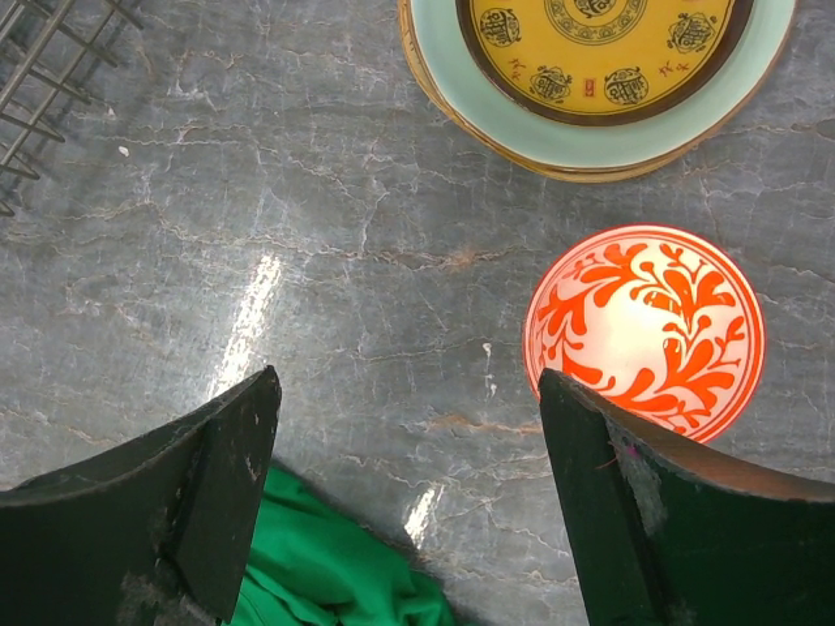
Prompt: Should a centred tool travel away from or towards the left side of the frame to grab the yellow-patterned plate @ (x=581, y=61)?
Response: away from

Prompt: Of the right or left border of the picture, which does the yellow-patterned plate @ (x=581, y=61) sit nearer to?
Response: right

